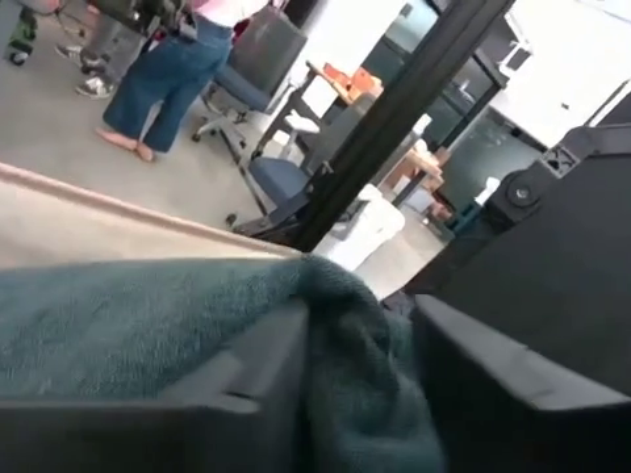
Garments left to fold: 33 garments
<question>what's the real distance the denim-like garment located at (342,327) to the point at (279,392)</question>
<answer>Best guess: 3.6 cm.</answer>
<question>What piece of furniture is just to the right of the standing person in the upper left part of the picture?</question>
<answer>It is an office chair.</answer>
<question>quick check: the point at (505,443) or the point at (370,213) closer to cam?</question>
<answer>It's the point at (505,443).</answer>
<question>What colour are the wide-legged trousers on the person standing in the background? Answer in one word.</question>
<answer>Blue</answer>
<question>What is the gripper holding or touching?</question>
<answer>There is a dark teal piece of fabric between its fingers.</answer>
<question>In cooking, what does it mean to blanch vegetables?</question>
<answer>Boil briefly, then cool quickly</answer>
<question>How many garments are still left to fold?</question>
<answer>There are 33 garments left to fold.</answer>
<question>Which object lies further away from the lens, the denim-like garment located at (342,327) or the point at (154,405)?</question>
<answer>I'd go with the denim-like garment located at (342,327).</answer>
<question>For this image, determine the depth of the point at (513,373).</question>
<answer>6.4 cm.</answer>
